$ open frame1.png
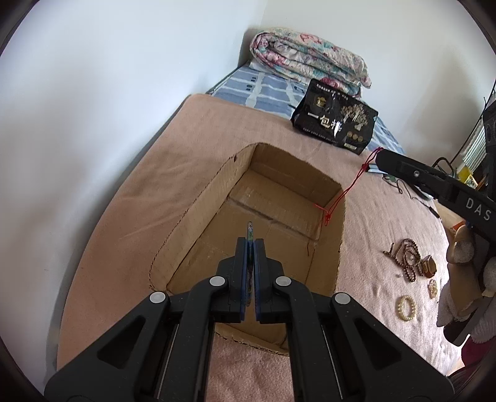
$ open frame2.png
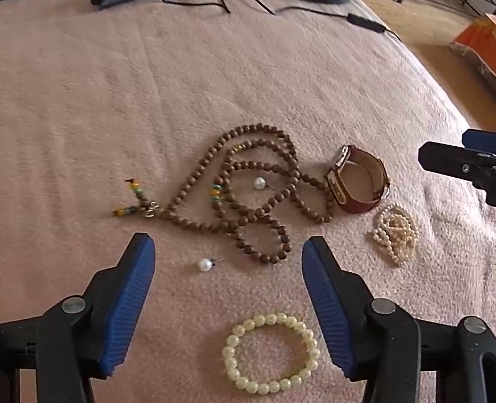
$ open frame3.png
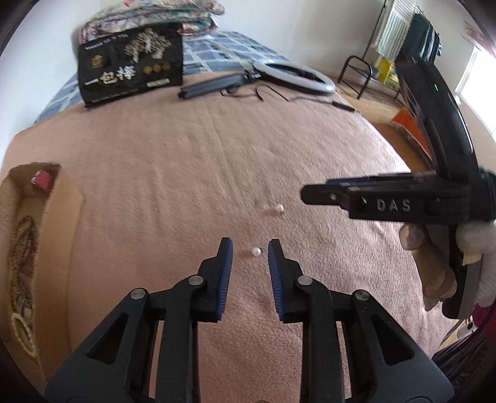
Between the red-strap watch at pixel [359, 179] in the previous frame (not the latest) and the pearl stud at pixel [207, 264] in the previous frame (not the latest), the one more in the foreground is the pearl stud.
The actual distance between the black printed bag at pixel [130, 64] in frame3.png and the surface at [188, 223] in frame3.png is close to 350mm.
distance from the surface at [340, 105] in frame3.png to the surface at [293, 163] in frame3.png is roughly 295mm
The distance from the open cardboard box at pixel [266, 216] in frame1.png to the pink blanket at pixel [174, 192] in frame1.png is 144mm.
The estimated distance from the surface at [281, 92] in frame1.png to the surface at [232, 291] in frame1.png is 821mm.
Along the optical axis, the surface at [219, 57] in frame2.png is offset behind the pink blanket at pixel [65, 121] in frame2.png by 82mm.
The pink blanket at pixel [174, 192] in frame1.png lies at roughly 276mm from the camera.
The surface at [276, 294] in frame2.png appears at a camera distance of 214mm.
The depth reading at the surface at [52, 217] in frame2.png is 192mm.
